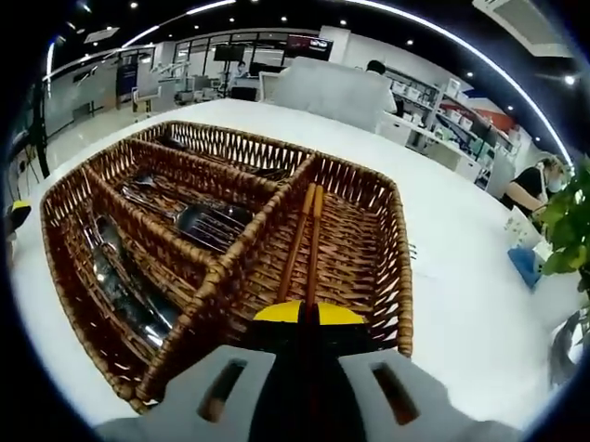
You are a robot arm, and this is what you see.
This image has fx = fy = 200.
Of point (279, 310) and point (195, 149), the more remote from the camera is point (195, 149).
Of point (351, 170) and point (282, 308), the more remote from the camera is point (351, 170).
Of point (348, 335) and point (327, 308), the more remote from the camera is point (327, 308).
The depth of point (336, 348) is 6.7 cm.
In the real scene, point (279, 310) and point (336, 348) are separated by 3.9 cm, point to point.
